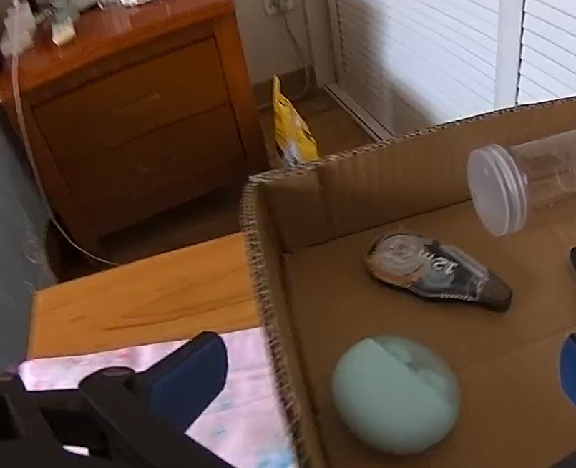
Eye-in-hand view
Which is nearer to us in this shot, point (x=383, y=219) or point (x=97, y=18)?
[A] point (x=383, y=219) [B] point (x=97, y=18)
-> [A]
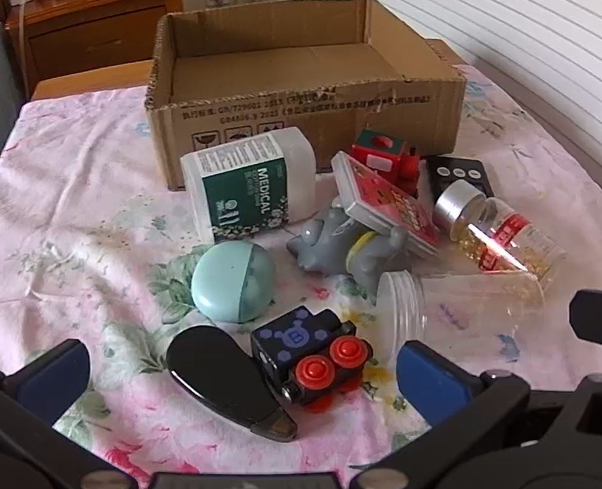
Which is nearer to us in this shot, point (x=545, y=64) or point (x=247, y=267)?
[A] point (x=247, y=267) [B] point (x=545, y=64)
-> [A]
